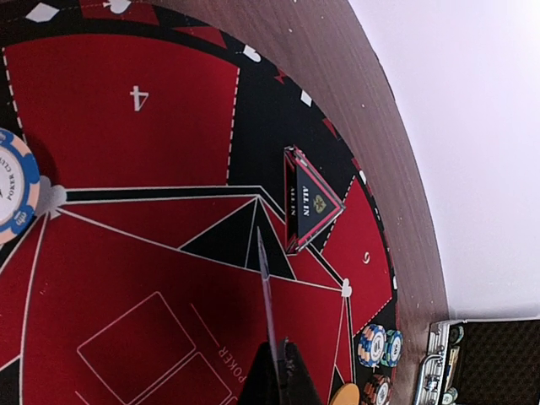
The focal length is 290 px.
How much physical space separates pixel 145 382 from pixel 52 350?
43 mm

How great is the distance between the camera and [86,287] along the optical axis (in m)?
0.092

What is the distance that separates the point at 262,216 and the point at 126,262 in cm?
8.1

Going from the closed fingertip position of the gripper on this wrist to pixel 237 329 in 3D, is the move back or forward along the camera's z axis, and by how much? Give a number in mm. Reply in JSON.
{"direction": "forward", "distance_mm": 48}

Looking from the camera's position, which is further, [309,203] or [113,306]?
[309,203]

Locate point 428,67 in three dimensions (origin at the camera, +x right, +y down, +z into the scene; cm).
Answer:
(23.5, -20.2, 36.1)

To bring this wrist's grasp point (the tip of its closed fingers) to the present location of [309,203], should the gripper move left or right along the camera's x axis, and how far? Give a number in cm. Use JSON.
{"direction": "right", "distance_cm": 2.1}

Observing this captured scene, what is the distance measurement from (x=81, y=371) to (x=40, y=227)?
59 millimetres

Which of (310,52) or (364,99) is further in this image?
(364,99)

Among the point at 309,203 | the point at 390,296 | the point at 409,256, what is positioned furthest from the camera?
the point at 409,256

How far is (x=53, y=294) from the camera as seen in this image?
3.22 inches

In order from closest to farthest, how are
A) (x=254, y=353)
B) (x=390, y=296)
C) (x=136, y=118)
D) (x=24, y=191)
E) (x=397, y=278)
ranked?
1. (x=24, y=191)
2. (x=136, y=118)
3. (x=254, y=353)
4. (x=390, y=296)
5. (x=397, y=278)

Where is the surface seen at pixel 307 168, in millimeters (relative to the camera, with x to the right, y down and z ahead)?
(22, -21, 187)

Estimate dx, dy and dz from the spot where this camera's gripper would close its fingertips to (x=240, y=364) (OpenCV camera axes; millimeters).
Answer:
(-20, 34, 45)

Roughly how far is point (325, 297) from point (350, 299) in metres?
0.037

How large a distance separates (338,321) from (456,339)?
1.404 feet

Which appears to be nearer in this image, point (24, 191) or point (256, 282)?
point (24, 191)

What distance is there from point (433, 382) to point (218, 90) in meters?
0.487

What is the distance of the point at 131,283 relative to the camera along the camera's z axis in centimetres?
10.6

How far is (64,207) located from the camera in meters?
0.091

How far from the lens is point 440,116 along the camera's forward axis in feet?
1.266

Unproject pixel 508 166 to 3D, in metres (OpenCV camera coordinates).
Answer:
(0.375, -0.054, 0.350)

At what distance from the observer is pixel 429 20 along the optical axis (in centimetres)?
32.3

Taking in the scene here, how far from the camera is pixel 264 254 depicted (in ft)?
0.526

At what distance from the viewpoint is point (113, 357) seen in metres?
0.093

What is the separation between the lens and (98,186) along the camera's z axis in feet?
0.334

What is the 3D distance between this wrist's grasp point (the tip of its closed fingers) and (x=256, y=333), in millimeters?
60
